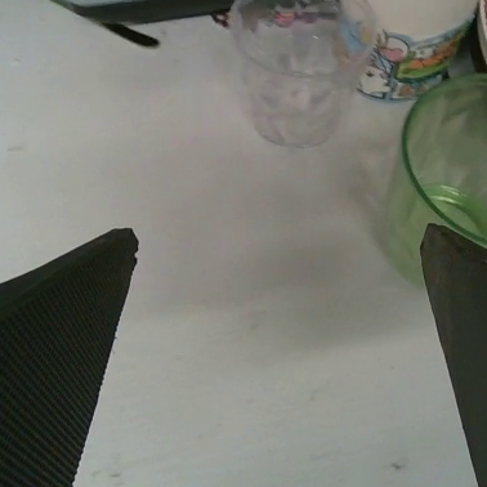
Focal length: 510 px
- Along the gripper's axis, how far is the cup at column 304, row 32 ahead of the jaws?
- Something like 17.8 cm.
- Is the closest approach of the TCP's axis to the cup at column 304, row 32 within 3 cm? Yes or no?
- No
